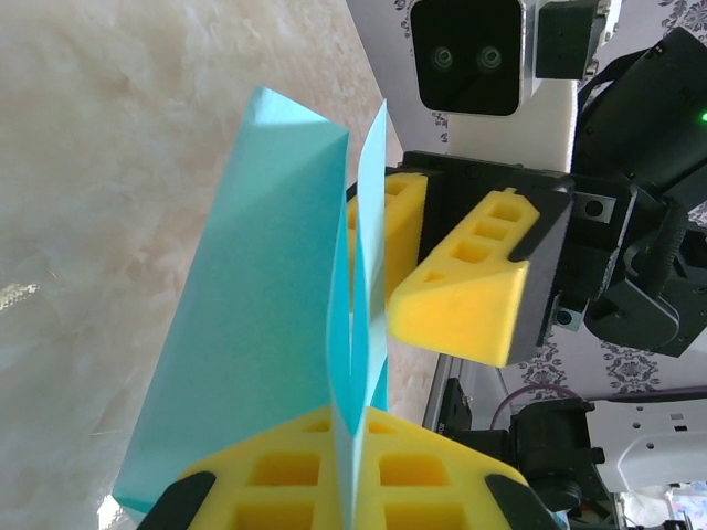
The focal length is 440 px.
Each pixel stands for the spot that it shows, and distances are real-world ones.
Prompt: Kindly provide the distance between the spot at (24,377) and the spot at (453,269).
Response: 5.8 inches

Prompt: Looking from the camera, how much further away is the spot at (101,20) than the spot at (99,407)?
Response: 1.5 inches

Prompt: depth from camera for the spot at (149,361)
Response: 7.5 inches

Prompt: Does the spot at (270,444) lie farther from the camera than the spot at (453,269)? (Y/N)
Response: N

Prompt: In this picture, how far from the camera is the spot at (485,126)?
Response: 6.1 inches

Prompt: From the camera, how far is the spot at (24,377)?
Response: 5.9 inches

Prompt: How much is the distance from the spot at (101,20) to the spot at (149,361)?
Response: 6.4 inches

